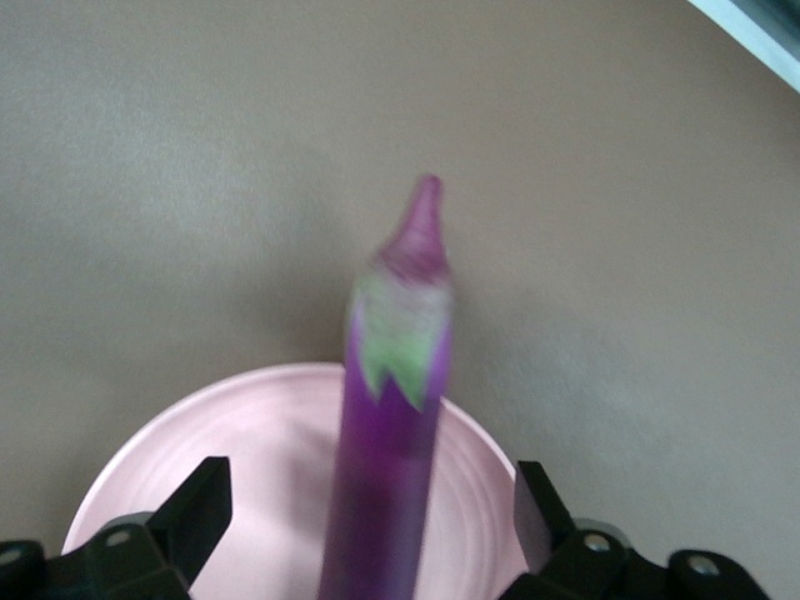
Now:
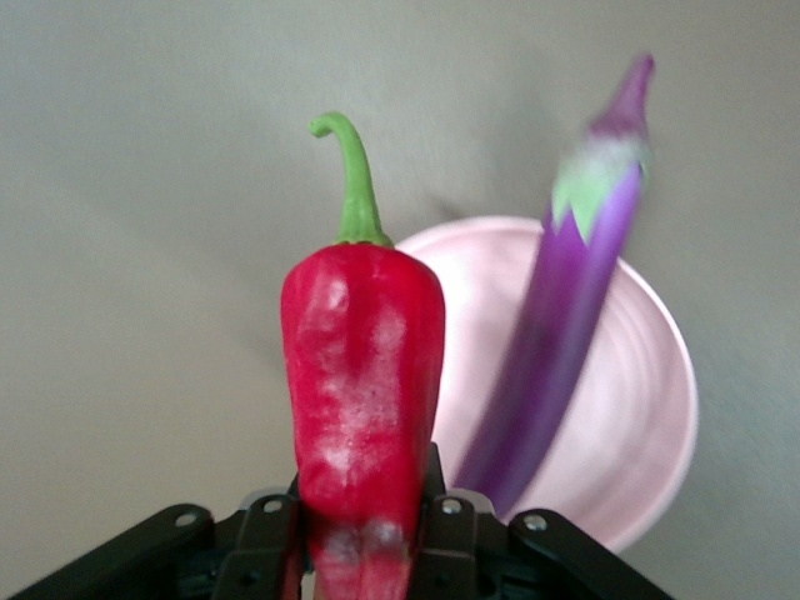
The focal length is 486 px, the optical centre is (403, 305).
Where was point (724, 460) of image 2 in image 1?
hidden
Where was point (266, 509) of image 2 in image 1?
on the gripper
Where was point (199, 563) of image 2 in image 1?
on the gripper
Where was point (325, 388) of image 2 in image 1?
out of view
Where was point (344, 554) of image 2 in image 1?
out of view
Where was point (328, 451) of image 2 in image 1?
moved
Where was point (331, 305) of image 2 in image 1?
out of view
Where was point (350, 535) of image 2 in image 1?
moved
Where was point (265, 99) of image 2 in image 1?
out of view
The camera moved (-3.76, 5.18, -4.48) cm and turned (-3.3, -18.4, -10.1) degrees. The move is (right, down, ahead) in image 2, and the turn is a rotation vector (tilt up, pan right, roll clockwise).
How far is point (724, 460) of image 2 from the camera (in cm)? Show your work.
In image 1: hidden, so can't triangulate
Depth ≈ 26.5 cm
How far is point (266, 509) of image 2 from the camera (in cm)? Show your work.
In image 1: it moves with the camera, so can't triangulate
Depth ≈ 11.6 cm
